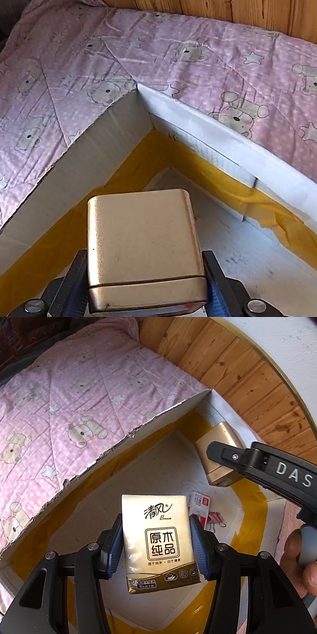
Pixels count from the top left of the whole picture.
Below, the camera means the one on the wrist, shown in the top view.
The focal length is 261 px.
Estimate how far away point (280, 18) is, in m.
0.281
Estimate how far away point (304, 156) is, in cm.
22.9
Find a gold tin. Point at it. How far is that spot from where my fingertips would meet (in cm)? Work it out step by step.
Where the fingertips would meet: at (146, 260), depth ≈ 12.9 cm
Gold tin: at (145, 249), depth ≈ 9.9 cm
Ahead = object depth - fingertip depth = 9.9 - 12.9 = -3.0 cm
Right of the fingertips ≈ -0.1 cm
Down from the fingertips ≈ -1.3 cm
Total distance = sqrt(ahead^2 + right^2 + down^2) = sqrt((-3.0)^2 + (-0.1)^2 + (-1.3)^2) = 3.3 cm
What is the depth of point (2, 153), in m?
0.345
